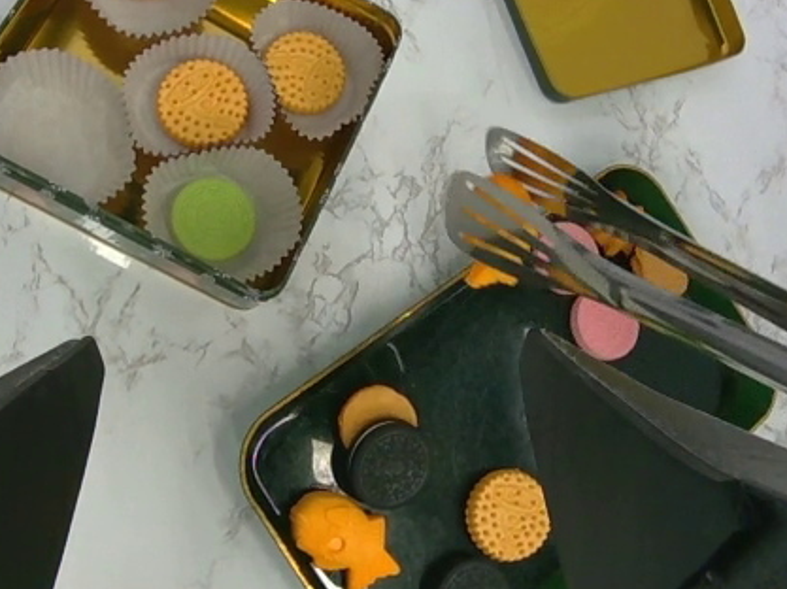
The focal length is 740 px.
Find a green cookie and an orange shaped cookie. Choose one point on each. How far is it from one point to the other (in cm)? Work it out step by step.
Green cookie: pixel (214, 219), depth ≈ 38.2 cm
Orange shaped cookie: pixel (344, 537), depth ≈ 36.5 cm
Difference across the image ≈ 17.1 cm
Depth difference = 38.2 − 36.5 = 1.7 cm
Straight-line distance = √(difference across the image² + depth difference²) = √(17.1² + 1.7²) = 17.2 cm
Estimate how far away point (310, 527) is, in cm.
36.1
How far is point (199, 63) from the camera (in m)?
0.39
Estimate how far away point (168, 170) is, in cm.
36.9
